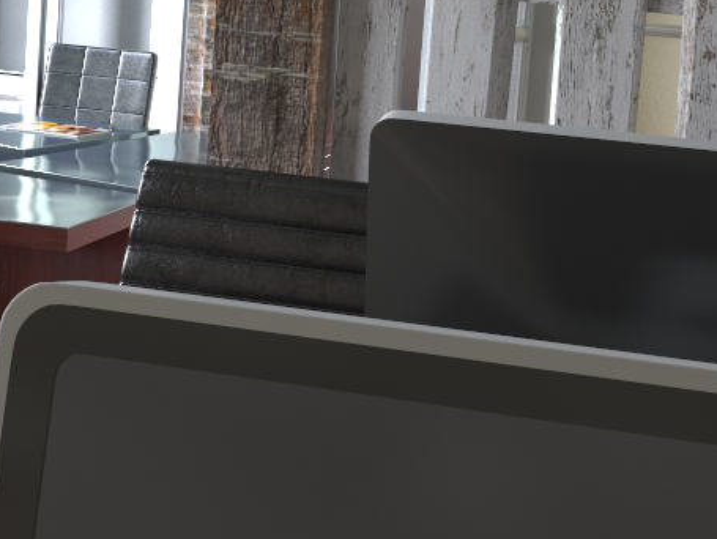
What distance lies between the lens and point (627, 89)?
6.85ft

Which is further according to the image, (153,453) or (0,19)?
(0,19)

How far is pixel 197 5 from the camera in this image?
5.56m

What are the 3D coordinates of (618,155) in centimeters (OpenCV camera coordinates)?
(18, -8, 97)

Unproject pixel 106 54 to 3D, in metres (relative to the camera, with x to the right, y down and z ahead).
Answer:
(-0.93, -0.79, 5.12)

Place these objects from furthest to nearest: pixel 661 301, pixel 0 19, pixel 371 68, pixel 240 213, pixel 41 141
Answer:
pixel 0 19 → pixel 41 141 → pixel 371 68 → pixel 240 213 → pixel 661 301

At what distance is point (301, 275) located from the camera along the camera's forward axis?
1.91 meters

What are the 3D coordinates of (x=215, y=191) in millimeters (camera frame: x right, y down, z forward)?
(-196, -108, 1927)

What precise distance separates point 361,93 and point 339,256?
1.30ft

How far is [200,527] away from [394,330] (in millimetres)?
87

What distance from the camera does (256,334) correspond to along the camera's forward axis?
0.44 metres

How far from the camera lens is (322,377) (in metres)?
0.44

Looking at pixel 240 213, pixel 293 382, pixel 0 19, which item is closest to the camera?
pixel 293 382

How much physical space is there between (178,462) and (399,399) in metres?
0.07

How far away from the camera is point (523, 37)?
3.35m

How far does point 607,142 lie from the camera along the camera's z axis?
3.18 feet

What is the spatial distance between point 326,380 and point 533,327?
1.94 ft

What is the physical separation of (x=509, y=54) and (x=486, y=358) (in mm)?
1759

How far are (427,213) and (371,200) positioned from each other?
5 centimetres

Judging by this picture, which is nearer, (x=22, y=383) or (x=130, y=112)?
(x=22, y=383)

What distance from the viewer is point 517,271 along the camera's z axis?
1005 mm

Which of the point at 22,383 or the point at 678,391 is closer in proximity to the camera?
the point at 678,391

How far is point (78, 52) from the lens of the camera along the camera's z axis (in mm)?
5145
